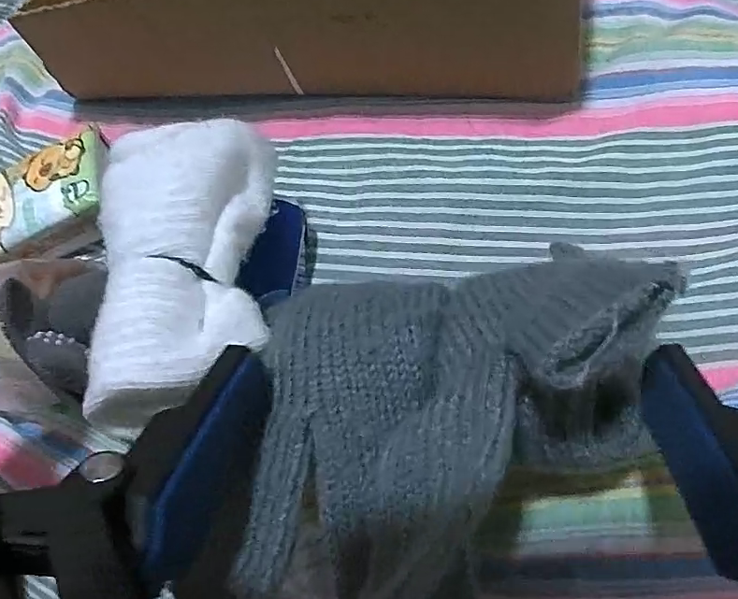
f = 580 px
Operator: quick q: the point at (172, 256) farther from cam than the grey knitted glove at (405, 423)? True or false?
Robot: True.
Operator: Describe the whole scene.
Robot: A grey knitted item lies between the dark gripper jaws, above a striped, multicoloured cloth. To its left are a white rolled bundle with a dark band, a green packet with a cartoon animal and a dark grey item. A brown cardboard box stands at the top.
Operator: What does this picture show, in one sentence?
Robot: It shows a gripper around a grey knitted item on a striped cloth, with a white rolled bundle, a green packet and a brown cardboard box nearby.
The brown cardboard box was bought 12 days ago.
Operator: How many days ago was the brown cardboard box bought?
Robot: The brown cardboard box was bought 12 days ago.
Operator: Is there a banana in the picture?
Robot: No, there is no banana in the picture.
